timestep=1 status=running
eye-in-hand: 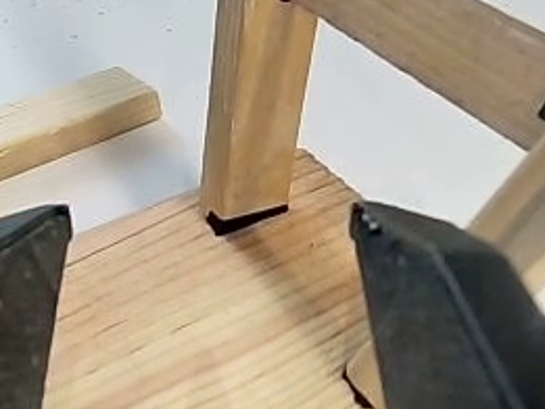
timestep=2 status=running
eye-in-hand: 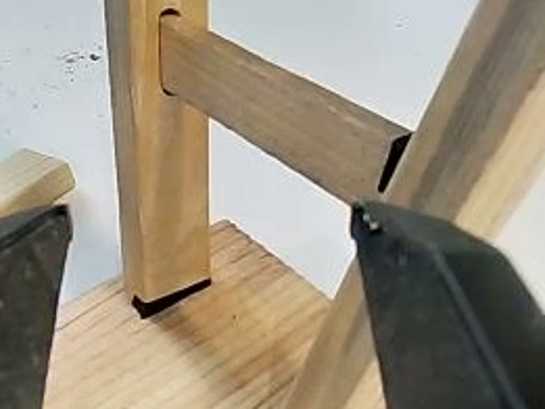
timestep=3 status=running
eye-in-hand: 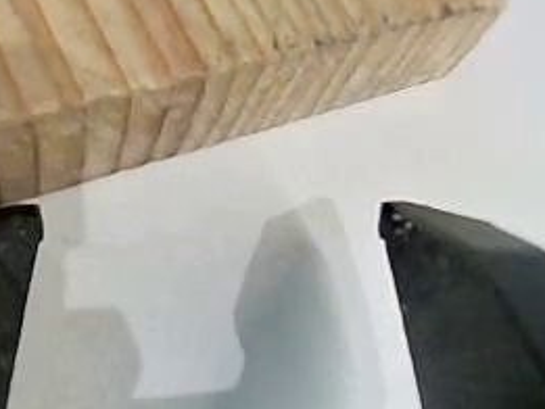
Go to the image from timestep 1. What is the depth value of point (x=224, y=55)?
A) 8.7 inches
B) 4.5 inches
A)

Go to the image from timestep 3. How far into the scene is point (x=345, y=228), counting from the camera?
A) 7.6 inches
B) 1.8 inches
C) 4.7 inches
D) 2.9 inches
C)

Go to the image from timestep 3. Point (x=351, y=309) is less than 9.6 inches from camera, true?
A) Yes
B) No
A)

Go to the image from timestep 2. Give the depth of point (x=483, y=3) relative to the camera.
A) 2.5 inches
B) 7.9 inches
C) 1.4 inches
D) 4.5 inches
D)

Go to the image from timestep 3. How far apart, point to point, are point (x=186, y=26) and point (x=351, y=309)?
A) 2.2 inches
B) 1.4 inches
A)

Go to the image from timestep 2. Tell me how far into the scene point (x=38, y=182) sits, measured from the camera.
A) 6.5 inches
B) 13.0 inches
B)

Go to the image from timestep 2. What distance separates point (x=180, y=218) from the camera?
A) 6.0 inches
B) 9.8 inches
B)

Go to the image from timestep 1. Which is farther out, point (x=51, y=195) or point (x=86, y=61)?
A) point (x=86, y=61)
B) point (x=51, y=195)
A)

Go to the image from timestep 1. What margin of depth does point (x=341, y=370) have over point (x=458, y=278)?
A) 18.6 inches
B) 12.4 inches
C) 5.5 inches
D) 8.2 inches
C)

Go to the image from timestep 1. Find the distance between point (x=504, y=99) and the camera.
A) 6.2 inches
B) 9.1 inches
A)

